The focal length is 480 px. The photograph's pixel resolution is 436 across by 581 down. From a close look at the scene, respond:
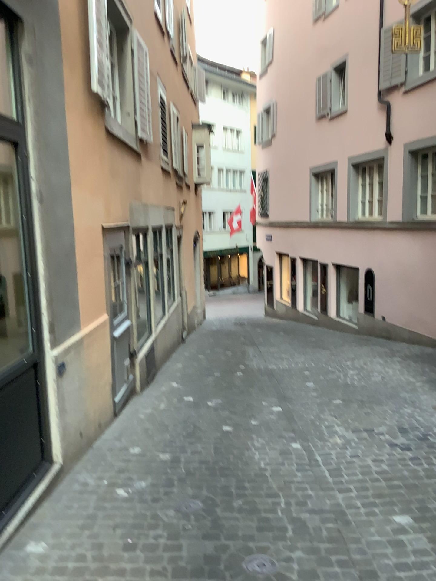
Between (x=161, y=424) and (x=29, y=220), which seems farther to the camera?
(x=161, y=424)

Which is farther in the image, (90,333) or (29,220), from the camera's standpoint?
(90,333)

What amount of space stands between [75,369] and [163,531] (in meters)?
1.57

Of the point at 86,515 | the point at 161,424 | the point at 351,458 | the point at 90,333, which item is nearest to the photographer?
the point at 86,515

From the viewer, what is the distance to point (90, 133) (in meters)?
4.39

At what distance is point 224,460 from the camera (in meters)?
3.91

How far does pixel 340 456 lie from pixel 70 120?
3.52 meters

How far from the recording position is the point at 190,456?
4.00 meters

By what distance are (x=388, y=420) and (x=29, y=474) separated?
334cm

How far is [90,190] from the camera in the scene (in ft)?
14.3

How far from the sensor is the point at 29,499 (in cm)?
305

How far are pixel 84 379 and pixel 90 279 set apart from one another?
881 millimetres

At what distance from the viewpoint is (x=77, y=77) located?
4.11 metres

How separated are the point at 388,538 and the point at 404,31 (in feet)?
14.0

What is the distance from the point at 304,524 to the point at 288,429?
1722 mm

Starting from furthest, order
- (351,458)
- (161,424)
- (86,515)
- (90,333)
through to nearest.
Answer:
1. (161,424)
2. (90,333)
3. (351,458)
4. (86,515)

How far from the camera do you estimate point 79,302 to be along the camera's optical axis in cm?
402

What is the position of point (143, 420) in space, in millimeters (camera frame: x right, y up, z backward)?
(-770, -1332, -4902)

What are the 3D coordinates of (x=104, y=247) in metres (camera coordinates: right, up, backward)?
(-1.16, 0.42, -4.88)

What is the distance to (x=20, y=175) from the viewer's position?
3.15 m

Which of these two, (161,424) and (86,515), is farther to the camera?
(161,424)

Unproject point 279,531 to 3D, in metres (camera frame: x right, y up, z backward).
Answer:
(0.36, -1.43, -2.85)

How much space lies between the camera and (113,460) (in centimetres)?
389
